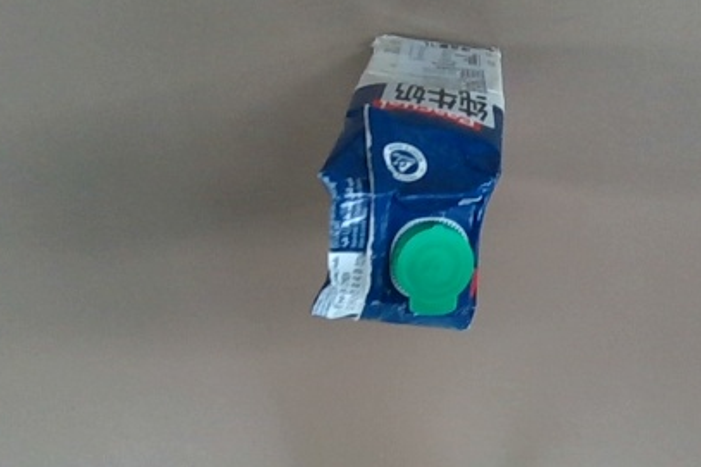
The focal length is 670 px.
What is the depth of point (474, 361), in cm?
53.6
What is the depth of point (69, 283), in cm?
50.3
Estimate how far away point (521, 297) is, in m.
0.50
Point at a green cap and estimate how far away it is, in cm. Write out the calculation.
Position in the image: (433, 262)
Edges: (432, 219), (432, 314)
Apparent size = 314 - 219 = 95 px
Actual size ≈ 3.7 cm
Distance from the camera = focal length · actual size / apparent size = 670 · 3.7 / 95 = 26.1 cm
